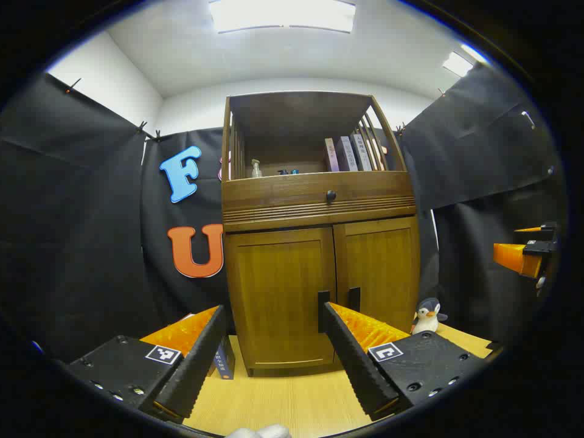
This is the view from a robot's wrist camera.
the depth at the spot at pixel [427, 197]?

105.7 cm

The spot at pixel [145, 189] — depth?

82.3 cm

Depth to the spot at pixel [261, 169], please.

85.4 cm

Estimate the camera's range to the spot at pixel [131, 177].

73.1 cm

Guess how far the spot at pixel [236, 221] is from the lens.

44.7 cm

